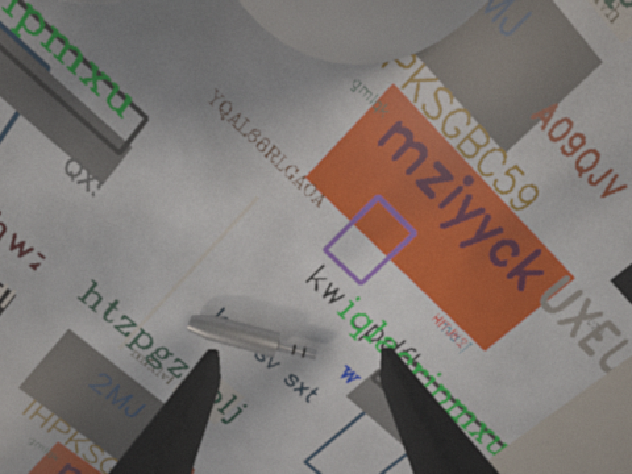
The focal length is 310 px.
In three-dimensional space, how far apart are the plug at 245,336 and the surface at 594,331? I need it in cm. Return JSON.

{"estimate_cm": 11.7}

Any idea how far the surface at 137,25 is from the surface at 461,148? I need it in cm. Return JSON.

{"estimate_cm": 10.2}

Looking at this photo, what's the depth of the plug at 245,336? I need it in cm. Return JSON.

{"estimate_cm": 10.0}

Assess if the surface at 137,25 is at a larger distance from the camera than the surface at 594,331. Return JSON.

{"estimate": false}

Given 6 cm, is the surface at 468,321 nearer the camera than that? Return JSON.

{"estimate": false}

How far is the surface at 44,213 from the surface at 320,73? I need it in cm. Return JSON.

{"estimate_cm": 9.9}

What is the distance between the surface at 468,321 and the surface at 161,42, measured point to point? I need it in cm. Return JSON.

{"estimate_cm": 13.1}

